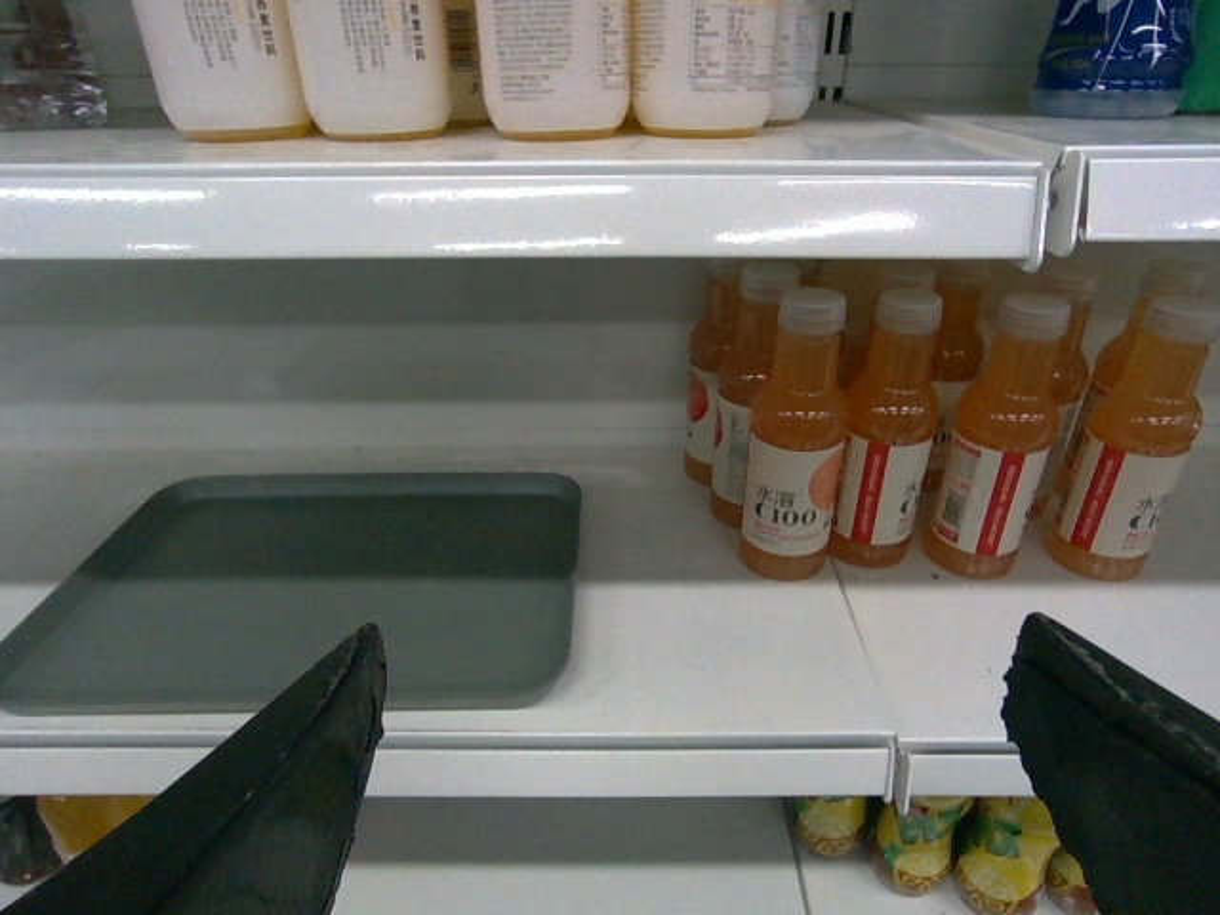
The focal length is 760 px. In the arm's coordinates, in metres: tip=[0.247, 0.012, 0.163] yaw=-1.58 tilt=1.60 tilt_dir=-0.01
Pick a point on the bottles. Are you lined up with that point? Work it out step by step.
Bottles: pixel (898, 448)
Going straight down, the gripper lands: below the image
Offset right in the image ≈ 0.168 m
Offset up in the image ≈ 0.376 m
Image right, in the arm's axes = (cos(yaw), sin(yaw)) = (cos(-1.58), sin(-1.58)) = (-0.009, -1.000)
Image up, in the arm's axes = (-sin(yaw), cos(yaw)) = (1.000, -0.009)
Move = offset right × image right + offset up × image up = 0.168 × (-0.009, -1.000) + 0.376 × (1.000, -0.009) = (0.374, -0.171) m
New position = tip + move = (0.247, 0.012) + (0.374, -0.171) = (0.621, -0.159) m
Distance to move = √(0.374² + (-0.171)²) = 0.411 m
Lined up (within 0.02 m)? 0.411 ≥ 0.02, so no
